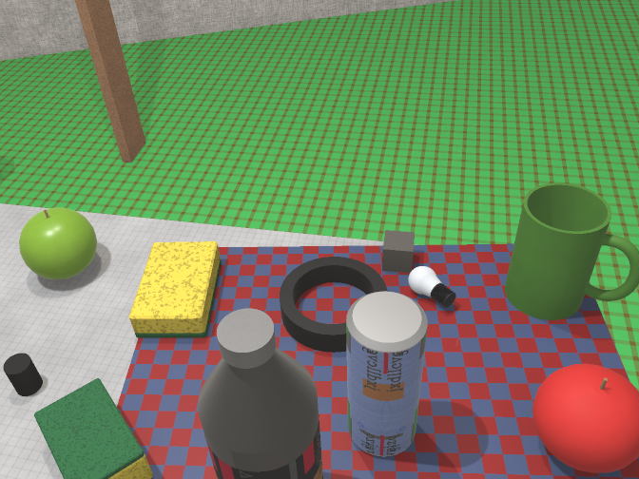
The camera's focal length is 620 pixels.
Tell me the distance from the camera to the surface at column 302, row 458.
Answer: 35.9 cm
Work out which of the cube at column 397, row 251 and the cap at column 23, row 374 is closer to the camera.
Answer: the cap
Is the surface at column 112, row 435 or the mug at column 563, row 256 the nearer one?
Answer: the surface at column 112, row 435
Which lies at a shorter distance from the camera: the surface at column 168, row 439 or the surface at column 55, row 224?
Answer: the surface at column 168, row 439
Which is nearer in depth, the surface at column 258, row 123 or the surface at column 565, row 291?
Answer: the surface at column 565, row 291
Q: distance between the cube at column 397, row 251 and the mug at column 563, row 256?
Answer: 15.2 cm
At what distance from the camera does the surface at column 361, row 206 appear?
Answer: 172.3 cm
